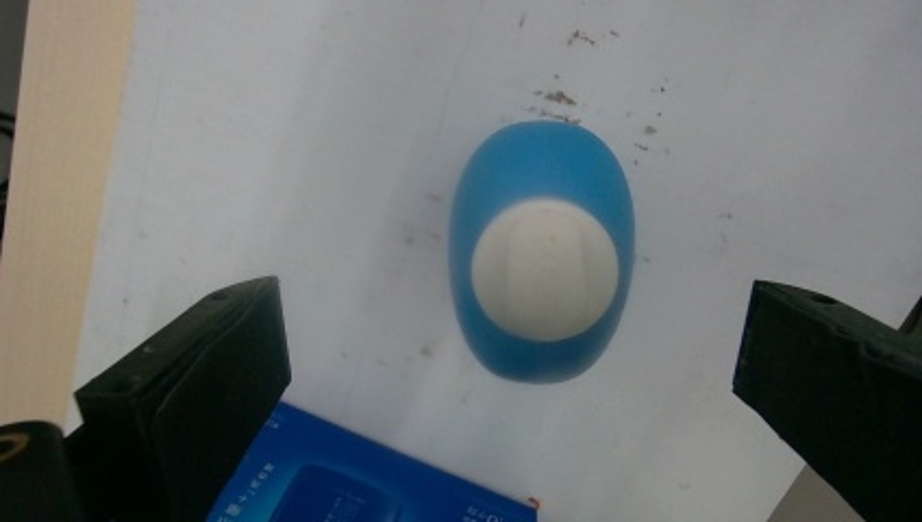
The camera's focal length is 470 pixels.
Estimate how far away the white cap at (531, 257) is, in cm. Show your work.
True span ≈ 3.2 cm
Edges: (493, 219), (595, 321)
Apparent span = √((595 − 493)² + (321 − 219)²) = 144 px
Distance = focal length × true span / apparent span = 470 × 3.2 / 144 = 10.4 cm
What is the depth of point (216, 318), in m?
0.08
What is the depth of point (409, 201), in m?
0.30
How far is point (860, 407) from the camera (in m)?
0.07
